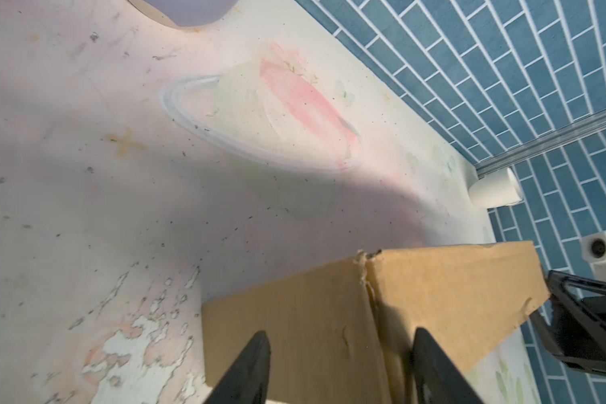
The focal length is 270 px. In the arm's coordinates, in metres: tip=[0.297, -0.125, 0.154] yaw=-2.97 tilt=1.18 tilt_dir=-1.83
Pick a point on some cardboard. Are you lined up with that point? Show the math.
Cardboard: at (338, 316)
Spot straight below the gripper: (339, 333)
Gap right in the image ~ -0.001 m
Gap up in the image ~ 0.005 m
Image right, in the arm's axes = (cos(yaw), sin(yaw)) = (cos(-2.97), sin(-2.97)) = (-0.985, -0.171)
Image up, in the arm's axes = (-sin(yaw), cos(yaw)) = (0.171, -0.985)
Move = gap right * image right + gap up * image up = -0.001 * (-0.985, -0.171) + 0.005 * (0.171, -0.985) = (0.002, -0.005) m
Goal = tip + move = (0.297, -0.125) + (0.002, -0.005) = (0.299, -0.130) m
Distance to move = sqrt(0.002**2 + (-0.005)**2) = 0.005 m
Lined up (within 0.02 m)? 0.005 < 0.02, so yes
